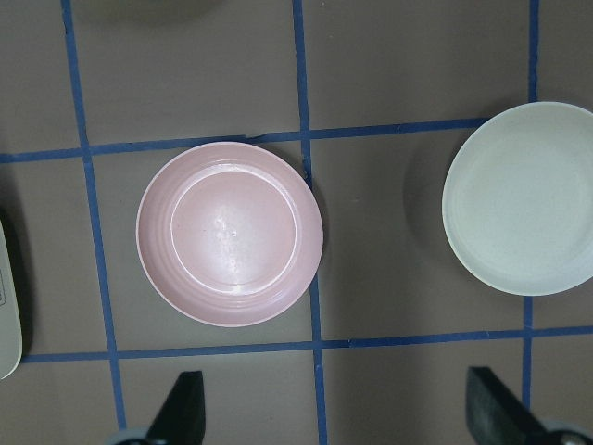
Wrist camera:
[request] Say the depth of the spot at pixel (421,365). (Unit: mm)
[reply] I'd say 507 mm.
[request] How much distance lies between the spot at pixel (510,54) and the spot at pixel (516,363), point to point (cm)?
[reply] Looks like 34.8 cm.
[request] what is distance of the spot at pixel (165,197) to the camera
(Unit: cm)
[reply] 48.1 cm, roughly.
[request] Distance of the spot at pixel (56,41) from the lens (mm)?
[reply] Looks like 460 mm.
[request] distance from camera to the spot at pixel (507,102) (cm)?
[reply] The spot at pixel (507,102) sits about 45.9 cm away.
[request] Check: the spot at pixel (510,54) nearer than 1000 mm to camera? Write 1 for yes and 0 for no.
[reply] 1
